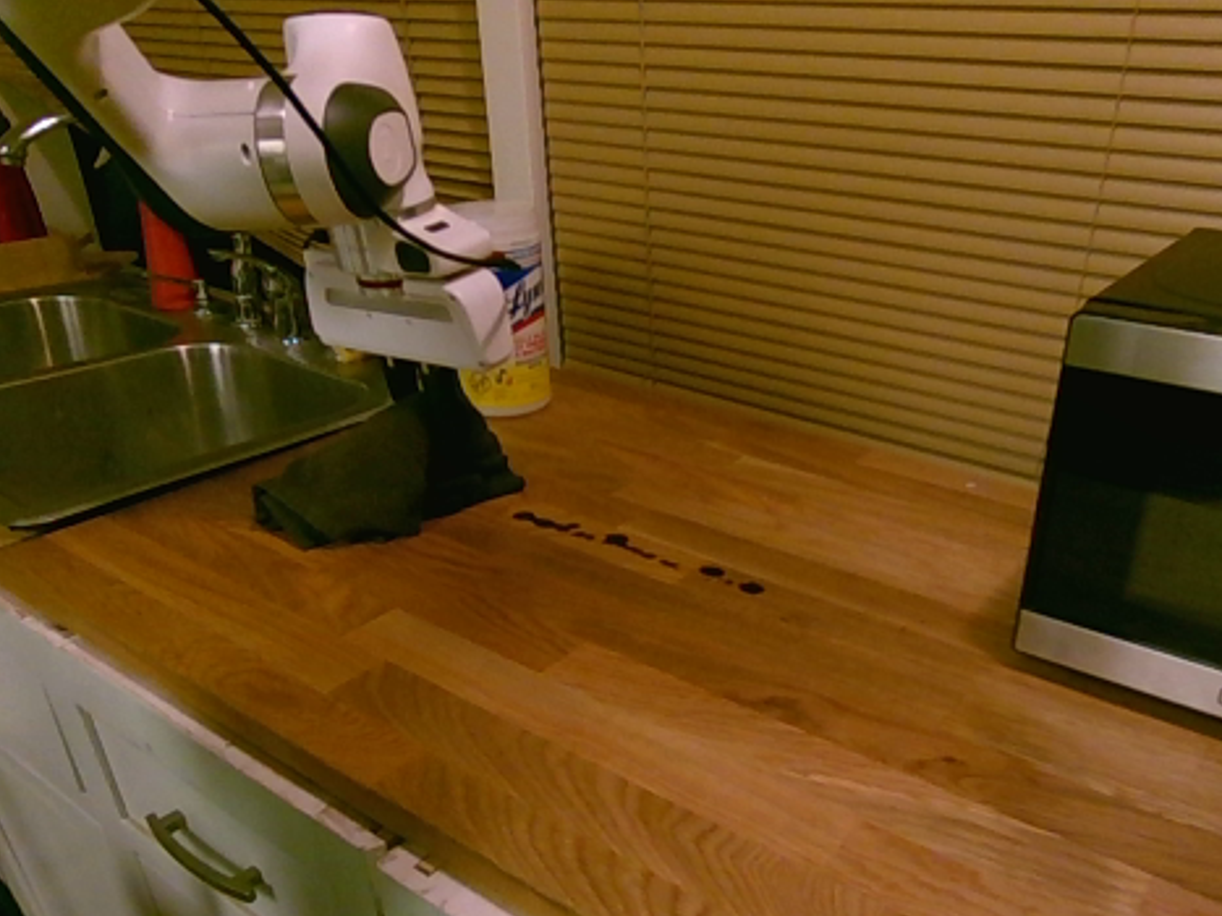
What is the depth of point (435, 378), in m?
0.86
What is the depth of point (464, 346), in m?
0.81
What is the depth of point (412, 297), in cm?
82.0
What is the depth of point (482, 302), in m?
0.80
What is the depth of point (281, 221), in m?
0.70
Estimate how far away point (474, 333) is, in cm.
79.7
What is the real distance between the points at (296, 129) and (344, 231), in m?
0.13
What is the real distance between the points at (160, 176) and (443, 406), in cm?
27.1
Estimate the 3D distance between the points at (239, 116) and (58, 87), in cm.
10.1
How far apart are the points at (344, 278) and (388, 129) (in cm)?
17.9
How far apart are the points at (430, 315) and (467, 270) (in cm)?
5.0
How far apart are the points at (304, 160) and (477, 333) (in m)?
0.17
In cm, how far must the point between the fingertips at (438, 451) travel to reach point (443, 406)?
5.6
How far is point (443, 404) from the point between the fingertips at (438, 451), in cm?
5.8
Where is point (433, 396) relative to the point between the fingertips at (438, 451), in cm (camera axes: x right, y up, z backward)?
0.9, 3.9, 5.2
